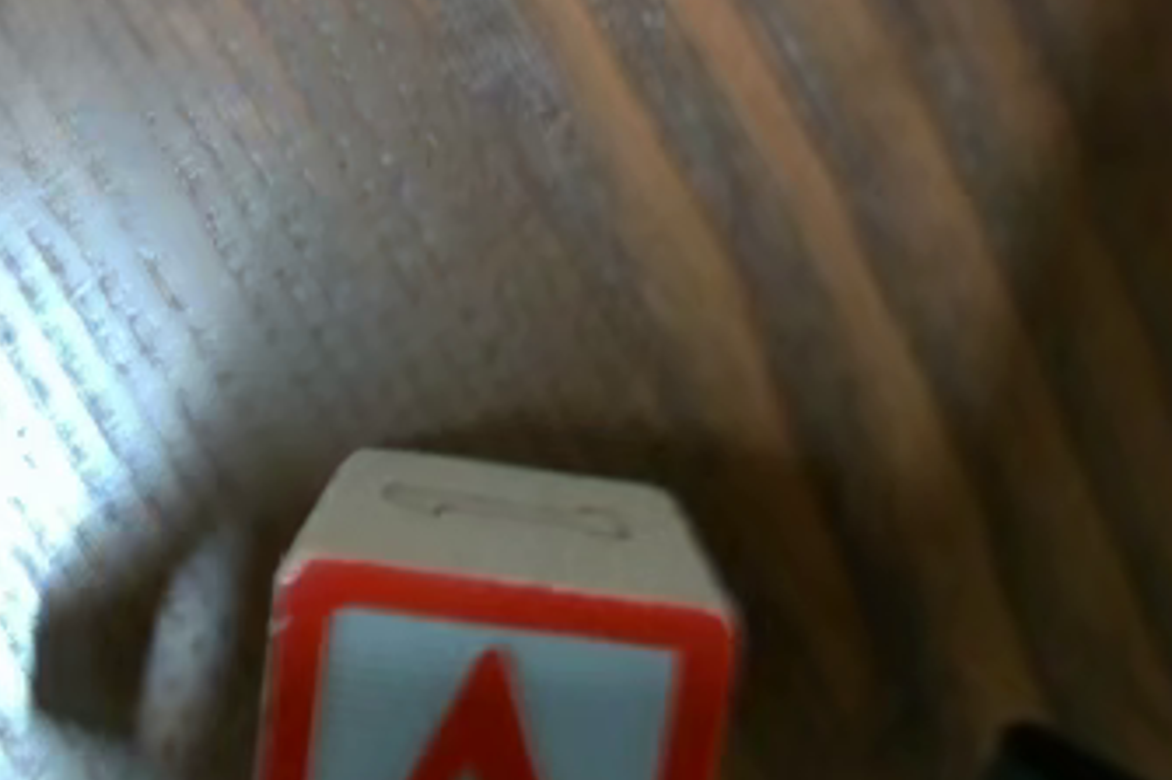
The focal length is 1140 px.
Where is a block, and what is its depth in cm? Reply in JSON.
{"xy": [498, 676], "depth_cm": 7.6}
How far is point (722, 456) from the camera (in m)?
0.104
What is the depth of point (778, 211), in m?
0.100
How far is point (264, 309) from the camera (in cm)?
10.3
